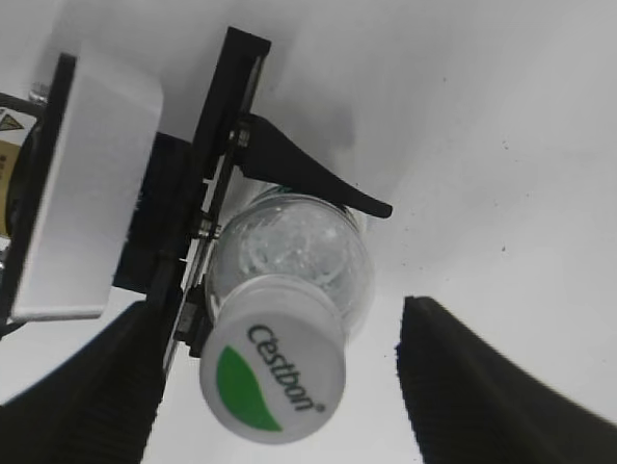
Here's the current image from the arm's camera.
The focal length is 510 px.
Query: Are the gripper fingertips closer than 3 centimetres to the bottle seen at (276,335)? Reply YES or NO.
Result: YES
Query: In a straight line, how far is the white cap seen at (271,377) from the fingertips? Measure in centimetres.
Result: 1.3
